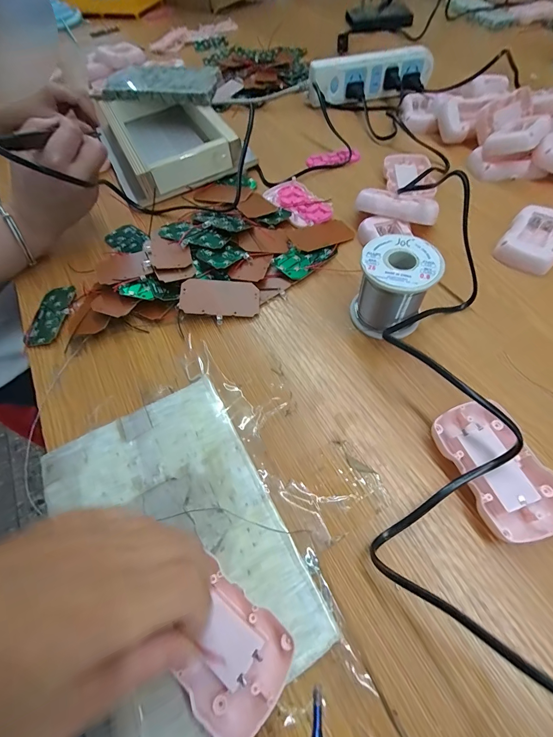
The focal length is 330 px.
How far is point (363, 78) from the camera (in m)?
0.501
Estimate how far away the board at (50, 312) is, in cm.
33.0
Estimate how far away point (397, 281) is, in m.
0.251
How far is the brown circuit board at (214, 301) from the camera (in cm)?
31.7
